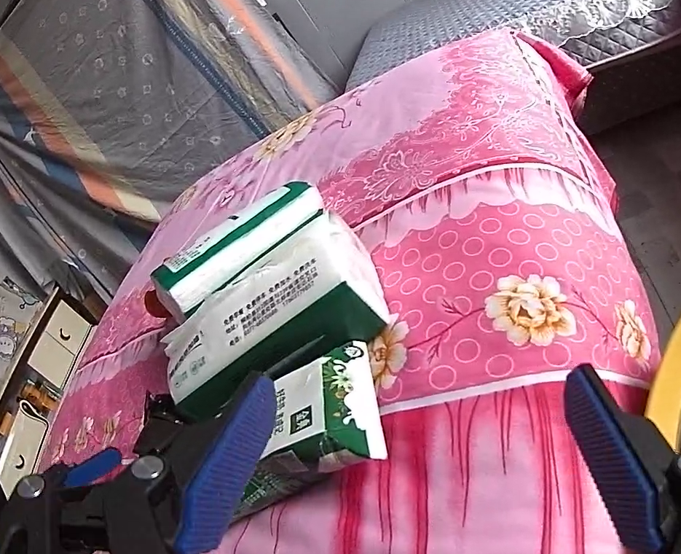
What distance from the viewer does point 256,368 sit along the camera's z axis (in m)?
0.27

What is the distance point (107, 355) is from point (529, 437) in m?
0.59

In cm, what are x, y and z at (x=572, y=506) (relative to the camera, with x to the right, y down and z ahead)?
(9.3, 9.9, 15.2)

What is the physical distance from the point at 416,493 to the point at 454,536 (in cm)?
2.9

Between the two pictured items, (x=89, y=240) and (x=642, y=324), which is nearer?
(x=642, y=324)

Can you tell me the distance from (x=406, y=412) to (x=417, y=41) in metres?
1.22

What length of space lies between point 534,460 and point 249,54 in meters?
1.59

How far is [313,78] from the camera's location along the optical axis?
1.59 m

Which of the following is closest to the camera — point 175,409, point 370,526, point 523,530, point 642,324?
point 523,530

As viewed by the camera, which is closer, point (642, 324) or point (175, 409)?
point (642, 324)

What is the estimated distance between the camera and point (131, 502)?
70mm

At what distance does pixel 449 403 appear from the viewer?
211mm

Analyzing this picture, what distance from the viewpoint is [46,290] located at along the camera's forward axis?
237.3 cm

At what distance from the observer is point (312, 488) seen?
22.1 centimetres

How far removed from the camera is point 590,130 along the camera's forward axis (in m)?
1.04

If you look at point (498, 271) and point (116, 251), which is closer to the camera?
point (498, 271)

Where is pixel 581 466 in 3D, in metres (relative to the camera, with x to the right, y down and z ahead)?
(0.101, 0.085, 0.162)

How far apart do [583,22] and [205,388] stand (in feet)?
3.47

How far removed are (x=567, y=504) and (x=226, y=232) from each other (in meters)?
0.32

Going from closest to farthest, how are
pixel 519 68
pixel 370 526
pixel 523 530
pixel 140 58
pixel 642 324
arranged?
pixel 523 530
pixel 370 526
pixel 642 324
pixel 519 68
pixel 140 58

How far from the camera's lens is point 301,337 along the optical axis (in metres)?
0.26

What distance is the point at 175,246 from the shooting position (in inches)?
26.89

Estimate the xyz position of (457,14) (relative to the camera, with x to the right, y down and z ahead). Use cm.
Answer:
(33.6, -82.3, 119.7)
